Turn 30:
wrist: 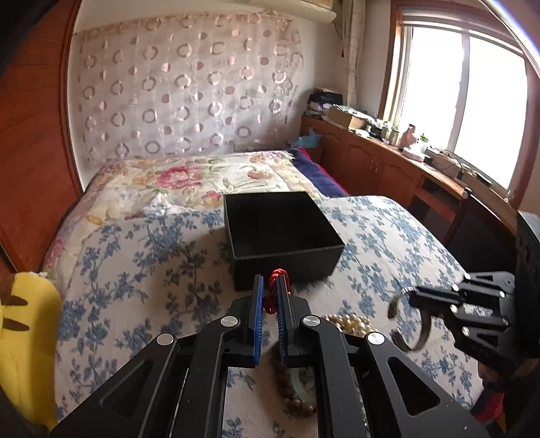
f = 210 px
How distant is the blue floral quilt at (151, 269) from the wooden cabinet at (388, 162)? 151.2 cm
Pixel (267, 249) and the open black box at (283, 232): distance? 4.2 cm
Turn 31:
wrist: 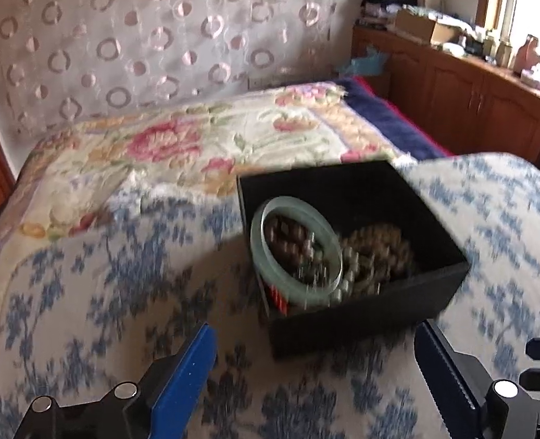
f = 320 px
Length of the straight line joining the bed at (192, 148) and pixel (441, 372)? 98.6 cm
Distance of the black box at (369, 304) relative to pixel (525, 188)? 32.4 cm
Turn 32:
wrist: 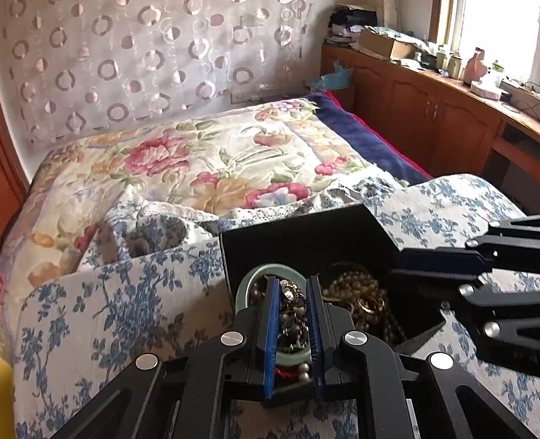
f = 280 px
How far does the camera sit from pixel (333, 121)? 115.9 cm
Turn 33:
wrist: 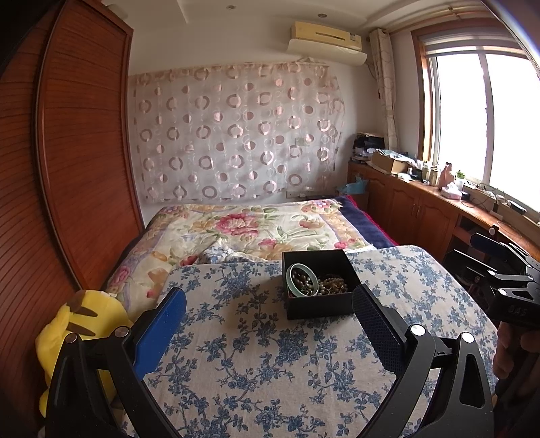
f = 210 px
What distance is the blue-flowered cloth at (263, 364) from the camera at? 24.8 cm
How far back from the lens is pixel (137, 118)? 160.6 cm
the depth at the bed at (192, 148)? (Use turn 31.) 97.9 cm
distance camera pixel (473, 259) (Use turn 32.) 12.2 cm
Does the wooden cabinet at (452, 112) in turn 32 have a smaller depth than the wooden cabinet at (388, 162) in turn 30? yep
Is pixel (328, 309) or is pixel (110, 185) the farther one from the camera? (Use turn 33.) pixel (110, 185)
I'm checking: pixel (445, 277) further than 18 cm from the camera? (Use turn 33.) yep
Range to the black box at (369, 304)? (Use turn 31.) 15.8 cm
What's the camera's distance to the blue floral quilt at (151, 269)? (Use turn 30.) 23.4 cm
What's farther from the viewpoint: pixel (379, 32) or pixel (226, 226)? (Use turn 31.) pixel (379, 32)
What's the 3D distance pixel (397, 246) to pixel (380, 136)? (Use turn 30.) 167.1 cm
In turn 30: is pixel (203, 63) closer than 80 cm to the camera nope
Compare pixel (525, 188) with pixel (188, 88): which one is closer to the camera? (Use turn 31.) pixel (525, 188)
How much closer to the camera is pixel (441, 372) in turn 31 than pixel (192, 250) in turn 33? 92.2 cm
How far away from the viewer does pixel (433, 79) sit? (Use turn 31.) 139.9 cm
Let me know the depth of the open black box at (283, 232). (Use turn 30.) 31.5 cm
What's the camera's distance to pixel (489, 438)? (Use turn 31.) 4.7 cm
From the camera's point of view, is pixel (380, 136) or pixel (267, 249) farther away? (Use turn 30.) pixel (380, 136)
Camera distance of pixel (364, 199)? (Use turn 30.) 44.2 cm
